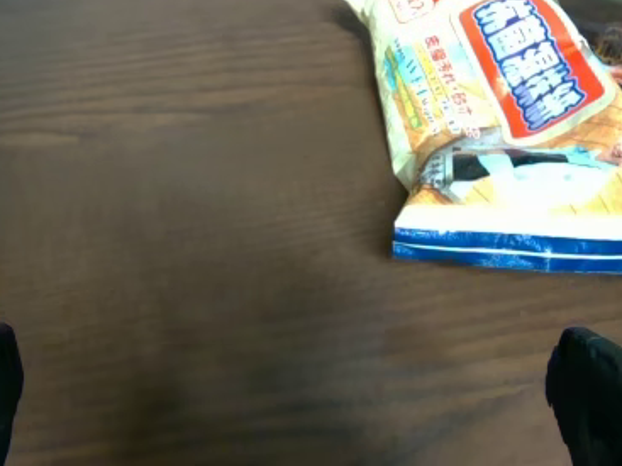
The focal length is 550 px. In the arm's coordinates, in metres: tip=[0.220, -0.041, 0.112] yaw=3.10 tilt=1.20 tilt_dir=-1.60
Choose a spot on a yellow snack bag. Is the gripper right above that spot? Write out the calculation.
Yellow snack bag: at (549, 180)
Spot straight below the gripper: below the image
Offset right in the image: about 0.101 m
Offset up in the image: about 0.096 m
Image right, in the arm's axes = (cos(yaw), sin(yaw)) = (cos(3.10), sin(3.10)) = (-0.999, 0.042)
Image up, in the arm's axes = (-sin(yaw), cos(yaw)) = (-0.042, -0.999)
Move = offset right * image right + offset up * image up = 0.101 * (-0.999, 0.042) + 0.096 * (-0.042, -0.999) = (-0.105, -0.092) m
Target = tip + move = (0.220, -0.041) + (-0.105, -0.092) = (0.115, -0.133) m
Distance to move = sqrt((-0.105)^2 + (-0.092)^2) = 0.140 m
Lined up (within 0.02 m)? 0.140 >= 0.02, so no
